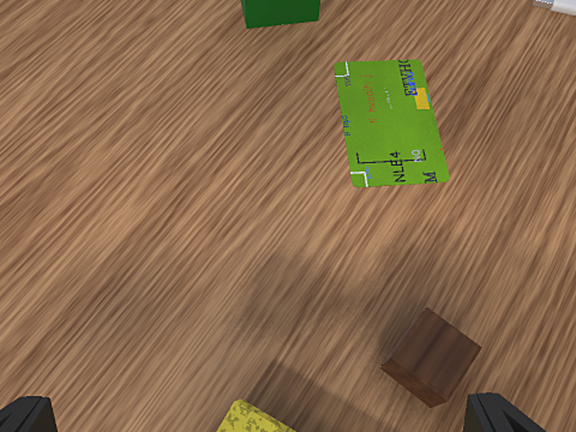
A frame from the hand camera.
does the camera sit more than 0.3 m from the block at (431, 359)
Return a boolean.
false

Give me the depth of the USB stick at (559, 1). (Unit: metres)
0.335 m from the camera.

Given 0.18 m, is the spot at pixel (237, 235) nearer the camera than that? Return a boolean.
false

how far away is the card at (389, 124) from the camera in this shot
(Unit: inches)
Approximately 11.7 in.

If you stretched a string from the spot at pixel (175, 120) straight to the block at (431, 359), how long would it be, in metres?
0.185 m

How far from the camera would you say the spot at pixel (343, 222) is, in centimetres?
26.9 cm.

